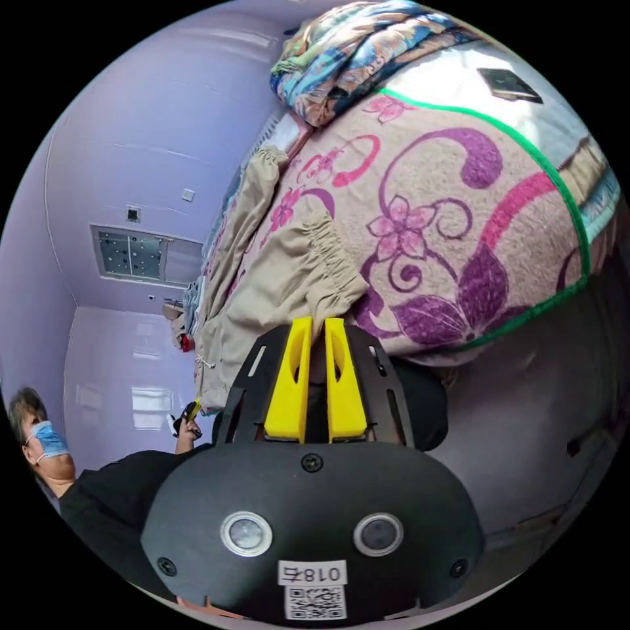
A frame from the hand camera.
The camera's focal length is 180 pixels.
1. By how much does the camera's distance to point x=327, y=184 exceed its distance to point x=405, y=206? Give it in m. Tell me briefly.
by 0.104 m
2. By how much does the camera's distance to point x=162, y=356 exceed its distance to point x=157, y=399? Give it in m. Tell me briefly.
by 0.301 m
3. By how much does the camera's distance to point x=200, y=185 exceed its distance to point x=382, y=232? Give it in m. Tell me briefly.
by 0.903 m
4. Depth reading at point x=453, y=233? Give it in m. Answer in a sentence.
It's about 0.117 m away.
